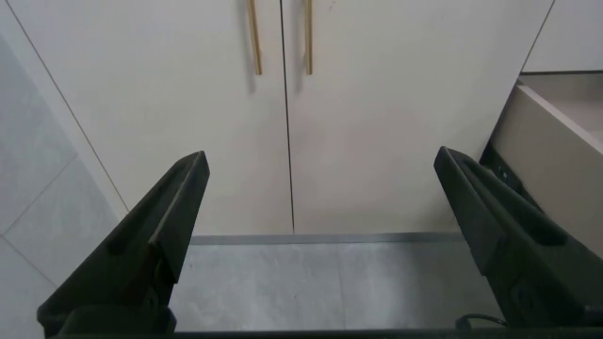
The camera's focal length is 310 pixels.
Operator: Work out how far the cupboard doors at 377,93 is from the camera's viewpoint. Give it in cm.
Robot: 54.6
Operator: Which of pixel 470,315 and pixel 296,111 is at the greater distance from the camera?
Robot: pixel 470,315
Operator: From this vantage point, how far off is pixel 64,148? Give it in cm.
Robot: 59.9
Operator: I need the depth offset of pixel 493,143 relative to pixel 520,94, please. Give it in cm.
Robot: 8.3
Operator: Compare the depth of pixel 178,22 and pixel 301,273. Which is farther?
Robot: pixel 301,273
